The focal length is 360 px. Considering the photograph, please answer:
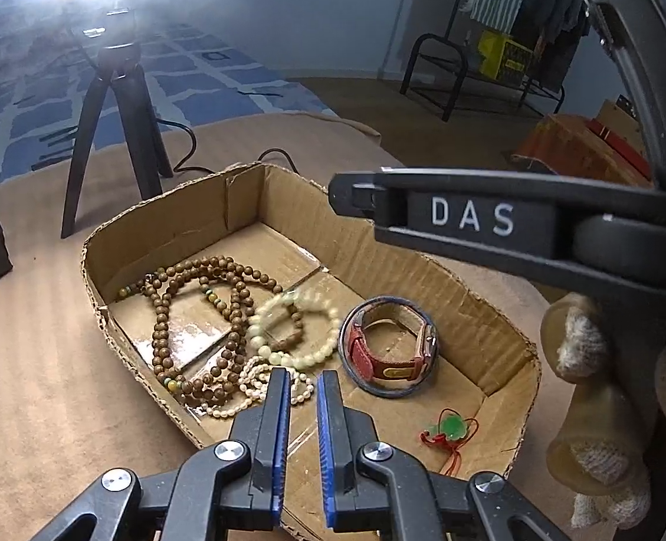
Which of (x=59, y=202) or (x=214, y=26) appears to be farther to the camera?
(x=214, y=26)

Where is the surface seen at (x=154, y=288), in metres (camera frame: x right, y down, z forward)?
(-0.123, 0.011, 0.229)

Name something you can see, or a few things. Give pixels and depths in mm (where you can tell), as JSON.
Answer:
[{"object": "dark bangle", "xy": [389, 352]}, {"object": "thin white bead strand", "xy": [257, 393]}, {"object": "shallow cardboard box", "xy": [181, 210], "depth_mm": 249}, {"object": "green pendant", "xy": [450, 428], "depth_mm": 210}, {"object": "cream bead bracelet", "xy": [330, 343]}, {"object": "brown bead necklace", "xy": [164, 328]}]

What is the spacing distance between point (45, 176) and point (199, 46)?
71.9 centimetres

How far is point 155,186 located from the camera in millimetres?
246

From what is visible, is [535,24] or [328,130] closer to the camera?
[328,130]

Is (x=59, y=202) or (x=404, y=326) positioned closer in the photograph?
(x=404, y=326)

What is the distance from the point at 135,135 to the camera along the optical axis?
220mm

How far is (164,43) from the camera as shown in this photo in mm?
817

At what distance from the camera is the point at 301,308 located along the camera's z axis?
263 mm

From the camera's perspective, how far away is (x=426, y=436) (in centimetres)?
20.5

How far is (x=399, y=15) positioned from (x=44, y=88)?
71.57 inches

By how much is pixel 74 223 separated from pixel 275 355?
8.96 inches

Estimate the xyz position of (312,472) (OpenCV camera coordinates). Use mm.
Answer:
(-9, 113, 181)

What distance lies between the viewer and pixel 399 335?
0.864ft

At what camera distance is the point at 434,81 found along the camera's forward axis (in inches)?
82.17

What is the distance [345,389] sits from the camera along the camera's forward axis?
0.22 metres

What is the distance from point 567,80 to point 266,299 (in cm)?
309.7
